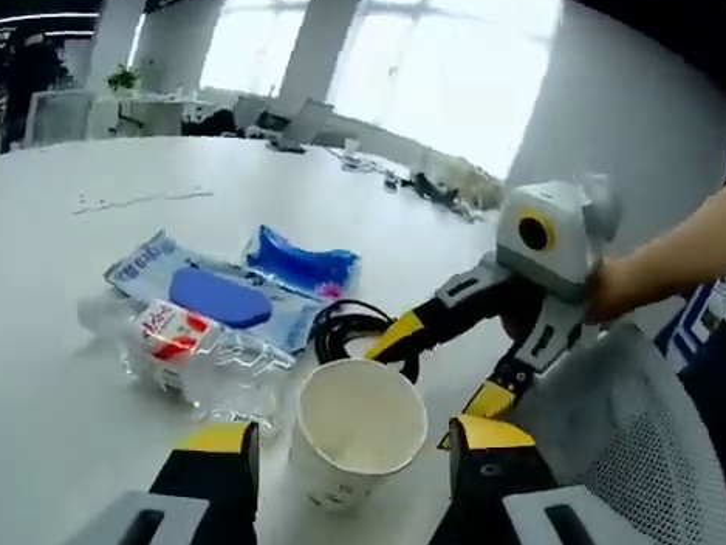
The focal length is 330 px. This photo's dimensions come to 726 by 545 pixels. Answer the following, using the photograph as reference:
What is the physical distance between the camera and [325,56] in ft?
8.565

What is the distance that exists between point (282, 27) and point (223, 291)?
3772 mm

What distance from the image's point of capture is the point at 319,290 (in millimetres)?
380

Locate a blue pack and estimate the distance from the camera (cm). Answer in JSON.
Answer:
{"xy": [299, 254], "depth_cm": 39.7}

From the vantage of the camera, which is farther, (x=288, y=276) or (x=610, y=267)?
(x=288, y=276)

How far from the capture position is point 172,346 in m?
0.172

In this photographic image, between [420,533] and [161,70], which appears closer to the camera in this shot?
[420,533]

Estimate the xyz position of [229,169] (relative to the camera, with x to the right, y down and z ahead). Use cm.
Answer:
(-32.5, -25.7, 73.5)

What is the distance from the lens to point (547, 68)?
1.731 metres

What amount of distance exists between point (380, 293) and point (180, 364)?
297mm

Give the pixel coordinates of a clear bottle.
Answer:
(189,347)

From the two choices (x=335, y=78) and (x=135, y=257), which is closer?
(x=135, y=257)

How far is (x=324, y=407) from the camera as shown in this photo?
0.553 ft

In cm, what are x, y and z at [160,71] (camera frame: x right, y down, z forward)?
(-330.7, -340.4, 392.9)

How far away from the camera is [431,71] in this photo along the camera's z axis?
2.219 meters

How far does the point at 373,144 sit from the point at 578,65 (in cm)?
179.0

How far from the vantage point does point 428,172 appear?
1602 millimetres

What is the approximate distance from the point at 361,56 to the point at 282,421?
9.918 ft

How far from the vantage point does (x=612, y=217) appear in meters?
0.165
